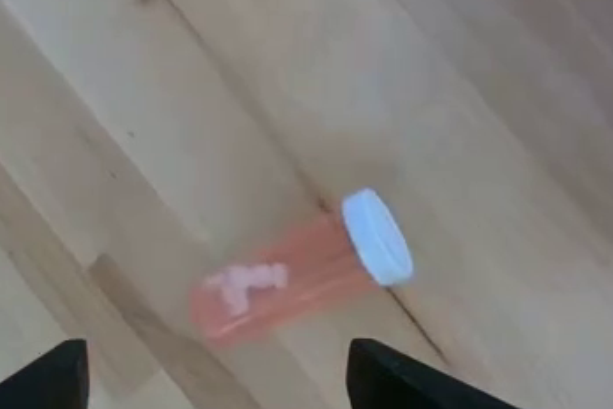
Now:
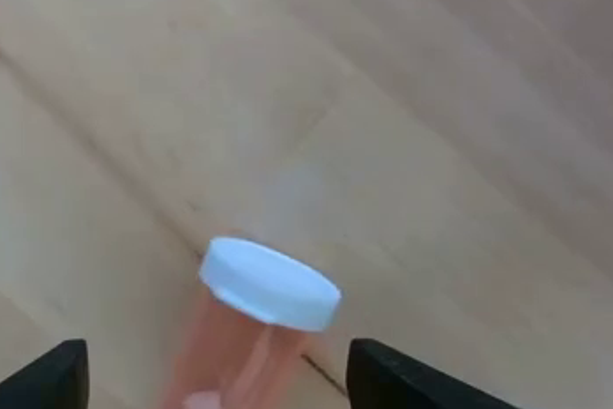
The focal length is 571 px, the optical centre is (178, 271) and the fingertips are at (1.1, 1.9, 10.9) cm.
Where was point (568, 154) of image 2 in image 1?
out of view
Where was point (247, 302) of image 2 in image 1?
[356, 240]
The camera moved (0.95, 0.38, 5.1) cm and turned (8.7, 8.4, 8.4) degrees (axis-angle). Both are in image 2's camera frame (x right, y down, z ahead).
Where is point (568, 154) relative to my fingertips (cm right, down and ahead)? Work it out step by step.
In image 1: out of view, so can't triangulate
Depth ≈ 10.4 cm
Right of the camera = (x - centre x) * depth / focal length = (568 - 178) * 10.4 / 571 = 7.1 cm
Down from the camera = (y - centre y) * depth / focal length = (154 - 271) * 10.4 / 571 = -2.1 cm
From the fingertips = (right, down, depth) - fingertips = (7.1, -2.1, 10.4) - (1.1, 1.9, 10.9) = (6.0, -4.0, -0.5) cm
Between the fingers? no
